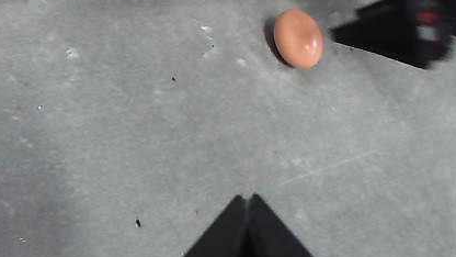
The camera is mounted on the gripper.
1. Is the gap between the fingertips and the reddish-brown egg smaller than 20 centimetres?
no
